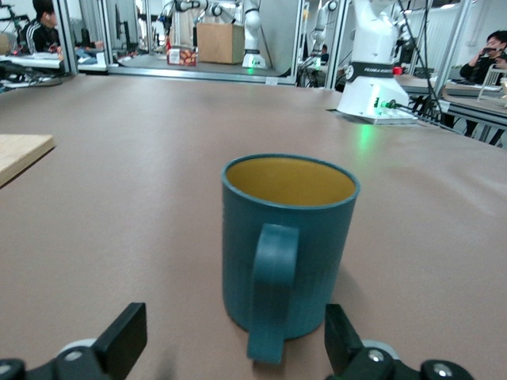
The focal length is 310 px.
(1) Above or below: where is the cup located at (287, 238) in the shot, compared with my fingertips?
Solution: above
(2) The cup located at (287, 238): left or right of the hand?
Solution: right
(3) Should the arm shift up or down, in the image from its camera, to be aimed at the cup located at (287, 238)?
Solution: up
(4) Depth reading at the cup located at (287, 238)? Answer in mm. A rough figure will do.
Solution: 142 mm
